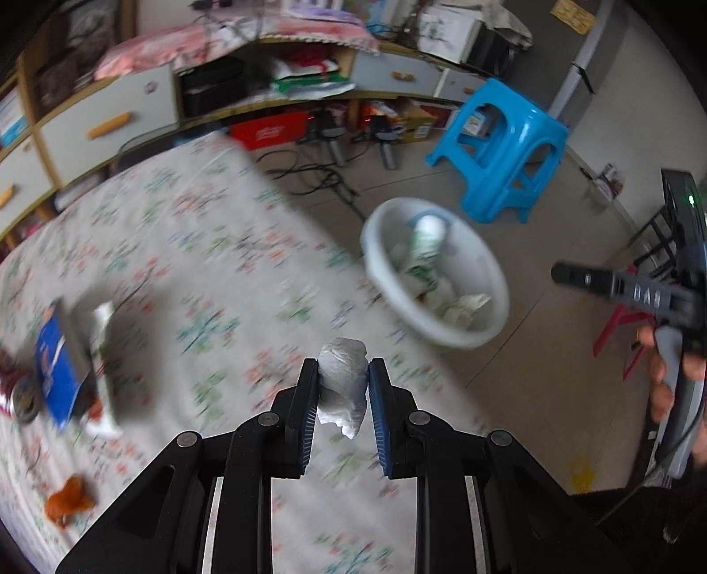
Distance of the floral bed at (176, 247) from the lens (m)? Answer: 0.210 metres
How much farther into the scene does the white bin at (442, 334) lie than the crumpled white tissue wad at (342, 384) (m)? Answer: 0.110 metres
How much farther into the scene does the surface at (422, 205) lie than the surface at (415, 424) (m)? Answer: 0.239 metres
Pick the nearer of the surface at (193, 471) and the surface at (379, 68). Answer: The surface at (193, 471)
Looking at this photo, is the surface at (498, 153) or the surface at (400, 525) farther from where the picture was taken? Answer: The surface at (498, 153)
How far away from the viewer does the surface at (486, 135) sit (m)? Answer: 1.346 metres
